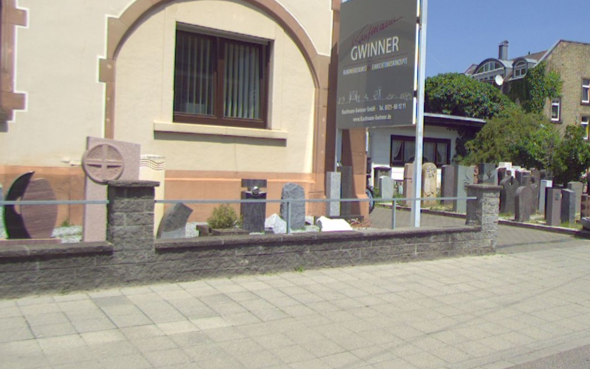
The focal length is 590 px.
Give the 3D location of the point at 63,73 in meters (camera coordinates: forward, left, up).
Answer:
(8.68, 3.24, 1.52)

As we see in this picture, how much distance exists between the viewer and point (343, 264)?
7.62m

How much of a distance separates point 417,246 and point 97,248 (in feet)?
14.2

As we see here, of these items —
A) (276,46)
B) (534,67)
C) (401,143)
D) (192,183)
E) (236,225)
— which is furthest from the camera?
(534,67)

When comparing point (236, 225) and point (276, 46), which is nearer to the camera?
point (236, 225)

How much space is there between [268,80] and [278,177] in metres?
1.68

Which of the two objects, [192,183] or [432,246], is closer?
[432,246]

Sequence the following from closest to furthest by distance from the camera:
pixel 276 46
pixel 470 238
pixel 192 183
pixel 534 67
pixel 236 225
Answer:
1. pixel 236 225
2. pixel 470 238
3. pixel 192 183
4. pixel 276 46
5. pixel 534 67

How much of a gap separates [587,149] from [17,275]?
17.8 meters

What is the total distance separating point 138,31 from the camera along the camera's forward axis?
924 centimetres

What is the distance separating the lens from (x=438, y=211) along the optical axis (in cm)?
1525

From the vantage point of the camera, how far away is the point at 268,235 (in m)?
7.06

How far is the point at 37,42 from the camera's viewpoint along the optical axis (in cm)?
847

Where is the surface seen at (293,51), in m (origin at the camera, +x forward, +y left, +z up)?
(10.69, 0.01, 2.33)

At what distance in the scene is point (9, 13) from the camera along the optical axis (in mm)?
8296

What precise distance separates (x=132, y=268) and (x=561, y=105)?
158 ft

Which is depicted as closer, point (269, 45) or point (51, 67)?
point (51, 67)

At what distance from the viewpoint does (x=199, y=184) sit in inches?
387

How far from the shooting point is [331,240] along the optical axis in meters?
7.50

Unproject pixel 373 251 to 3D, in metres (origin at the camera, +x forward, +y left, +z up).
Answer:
(7.87, -1.08, -0.87)

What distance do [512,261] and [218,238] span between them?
14.9 ft

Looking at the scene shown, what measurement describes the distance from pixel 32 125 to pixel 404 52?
18.0 feet

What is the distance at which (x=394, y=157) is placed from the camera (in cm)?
2674
